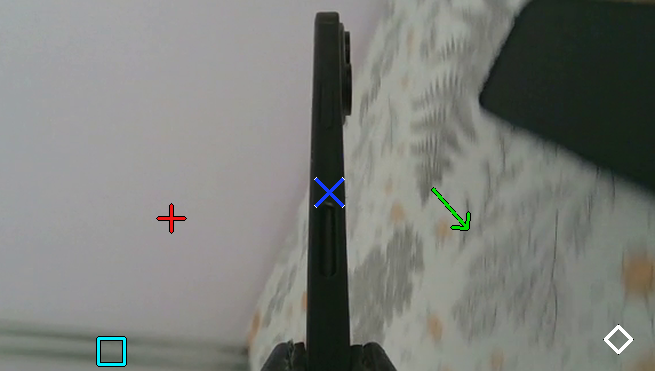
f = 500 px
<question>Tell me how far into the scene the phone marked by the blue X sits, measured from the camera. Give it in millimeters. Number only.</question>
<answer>105</answer>
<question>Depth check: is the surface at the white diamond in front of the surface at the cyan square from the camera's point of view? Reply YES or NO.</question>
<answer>YES</answer>
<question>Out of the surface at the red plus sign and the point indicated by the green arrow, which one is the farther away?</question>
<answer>surface at the red plus sign</answer>
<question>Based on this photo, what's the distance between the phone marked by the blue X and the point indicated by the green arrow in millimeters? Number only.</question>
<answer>220</answer>
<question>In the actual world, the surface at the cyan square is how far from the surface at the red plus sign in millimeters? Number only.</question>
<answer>193</answer>
